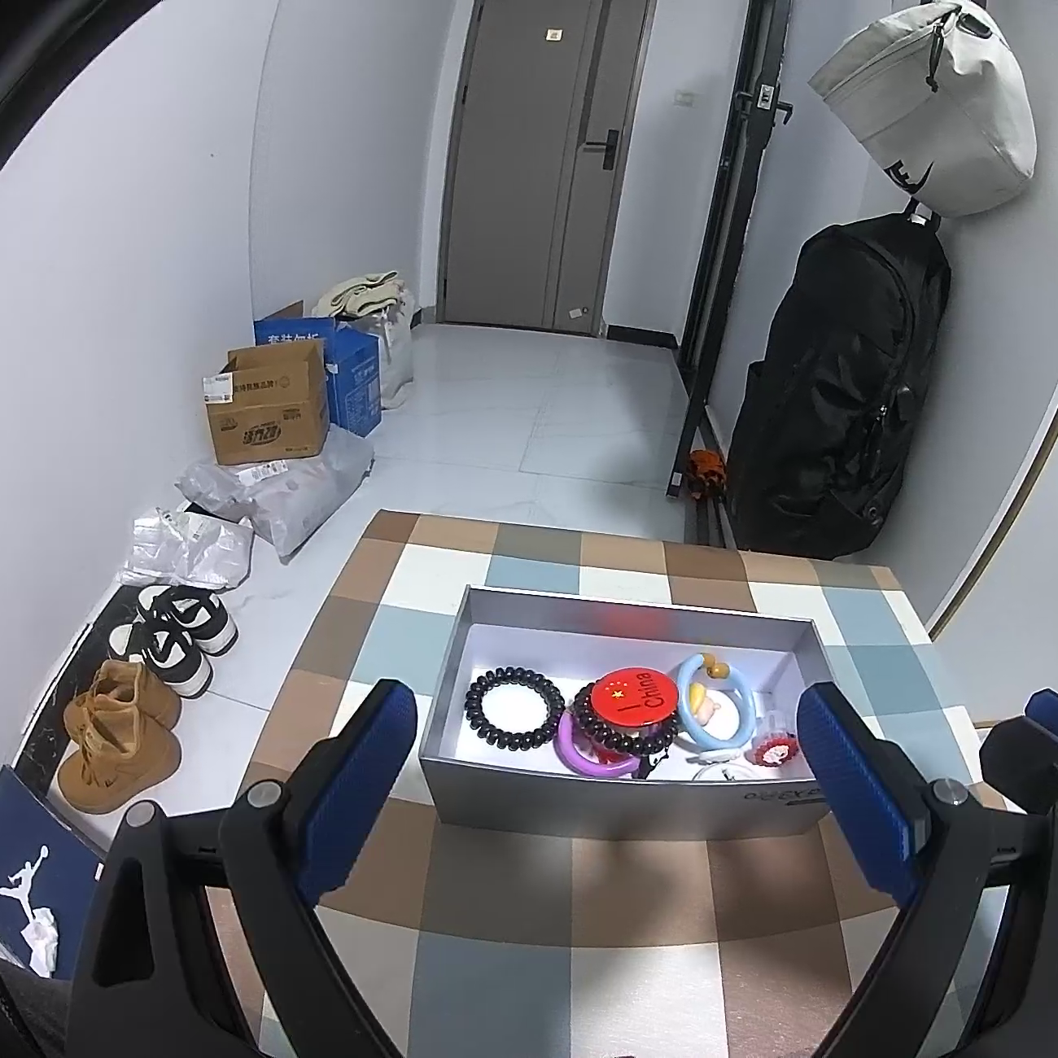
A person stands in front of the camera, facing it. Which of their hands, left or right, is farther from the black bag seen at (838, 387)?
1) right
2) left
1
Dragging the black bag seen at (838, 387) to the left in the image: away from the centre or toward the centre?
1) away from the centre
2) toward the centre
2
